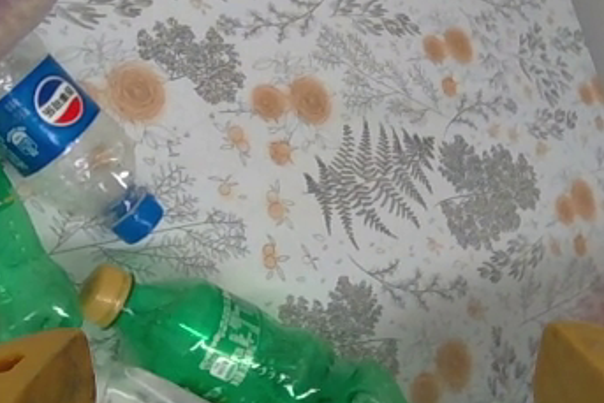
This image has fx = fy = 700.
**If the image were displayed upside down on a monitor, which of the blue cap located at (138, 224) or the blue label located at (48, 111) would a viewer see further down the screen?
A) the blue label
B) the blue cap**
A) the blue label

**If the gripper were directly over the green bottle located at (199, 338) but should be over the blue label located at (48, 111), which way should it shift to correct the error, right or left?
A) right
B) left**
B) left

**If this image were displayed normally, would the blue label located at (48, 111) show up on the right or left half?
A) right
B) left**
B) left

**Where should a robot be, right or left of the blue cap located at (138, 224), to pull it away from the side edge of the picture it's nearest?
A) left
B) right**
B) right

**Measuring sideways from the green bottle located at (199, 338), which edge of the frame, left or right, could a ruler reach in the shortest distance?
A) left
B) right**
A) left

